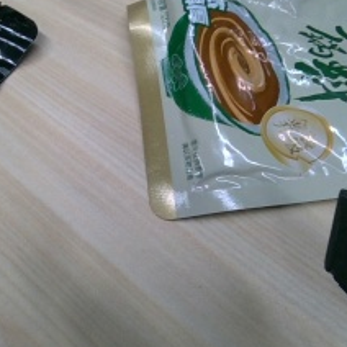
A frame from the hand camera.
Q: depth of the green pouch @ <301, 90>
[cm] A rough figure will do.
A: 17
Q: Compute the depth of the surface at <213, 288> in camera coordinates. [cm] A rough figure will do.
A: 12
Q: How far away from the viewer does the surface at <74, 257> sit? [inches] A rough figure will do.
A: 5
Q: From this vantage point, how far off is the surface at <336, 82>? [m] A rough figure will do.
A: 0.17
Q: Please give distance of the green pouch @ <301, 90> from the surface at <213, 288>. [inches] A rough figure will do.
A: 4
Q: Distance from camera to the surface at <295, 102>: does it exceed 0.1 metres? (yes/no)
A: Yes.
